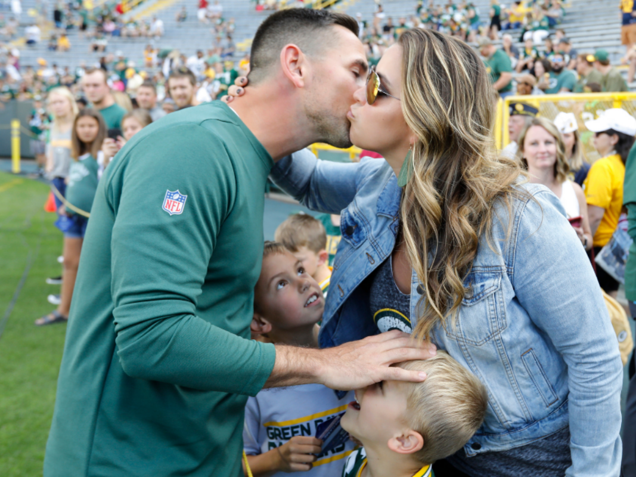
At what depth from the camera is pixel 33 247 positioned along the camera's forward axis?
8531 mm

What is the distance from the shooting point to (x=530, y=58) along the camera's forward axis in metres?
12.7

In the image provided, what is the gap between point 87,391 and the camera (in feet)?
4.87

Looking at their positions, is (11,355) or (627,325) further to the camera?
(11,355)

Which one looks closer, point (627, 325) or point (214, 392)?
point (214, 392)

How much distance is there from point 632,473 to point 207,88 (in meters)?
11.3

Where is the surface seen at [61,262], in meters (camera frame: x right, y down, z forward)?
(-3.65, 0.34, 7.73)

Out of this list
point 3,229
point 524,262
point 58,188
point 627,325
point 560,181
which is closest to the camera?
point 524,262

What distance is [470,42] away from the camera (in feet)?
51.8

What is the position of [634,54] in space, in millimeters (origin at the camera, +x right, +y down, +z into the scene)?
(6804, -3952, 11630)

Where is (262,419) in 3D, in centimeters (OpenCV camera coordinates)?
(-21, 69, 208)

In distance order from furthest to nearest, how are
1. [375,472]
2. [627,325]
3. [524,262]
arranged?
[627,325], [375,472], [524,262]

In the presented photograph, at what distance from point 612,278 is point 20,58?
33.5 metres

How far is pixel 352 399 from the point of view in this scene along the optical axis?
2.10 meters

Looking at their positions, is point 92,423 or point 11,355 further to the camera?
point 11,355

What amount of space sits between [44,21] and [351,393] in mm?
40258

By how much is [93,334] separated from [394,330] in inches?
33.8

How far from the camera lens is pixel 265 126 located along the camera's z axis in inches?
68.8

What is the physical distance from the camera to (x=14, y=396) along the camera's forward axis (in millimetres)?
4109

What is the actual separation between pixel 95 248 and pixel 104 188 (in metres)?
0.17

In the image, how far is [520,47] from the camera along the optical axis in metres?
16.4

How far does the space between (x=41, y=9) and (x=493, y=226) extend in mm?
41180

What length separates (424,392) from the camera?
1.48 m
